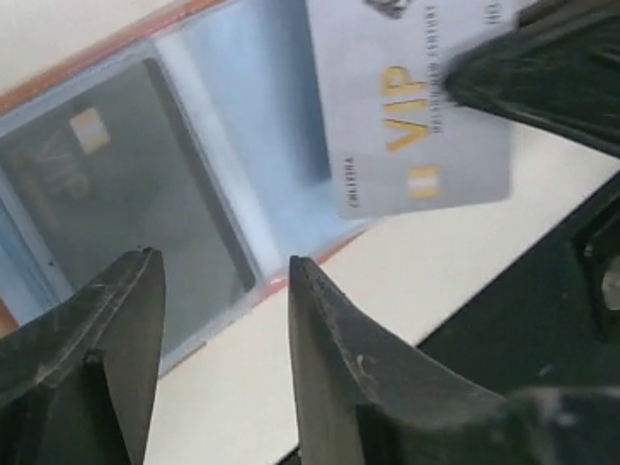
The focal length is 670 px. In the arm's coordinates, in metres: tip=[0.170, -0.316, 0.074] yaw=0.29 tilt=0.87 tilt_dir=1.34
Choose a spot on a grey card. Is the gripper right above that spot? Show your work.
Grey card: pixel (404, 0)
Spot straight below the gripper: (132, 217)
Offset right in the picture ≈ 0.062 m
Offset up in the picture ≈ 0.062 m
Picture right, in the arm's axes = (cos(yaw), sin(yaw)) = (cos(0.29), sin(0.29)) = (0.958, 0.286)
Picture up, in the arm's axes = (-sin(yaw), cos(yaw)) = (-0.286, 0.958)
Move = offset right * picture right + offset up * picture up = 0.062 * (0.958, 0.286) + 0.062 * (-0.286, 0.958) = (0.042, 0.077) m
Goal = tip + move = (0.170, -0.316) + (0.042, 0.077) = (0.212, -0.239) m
Distance to move = sqrt(0.042^2 + 0.077^2) = 0.088 m
Lined up (within 0.02 m)? 0.088 >= 0.02, so no
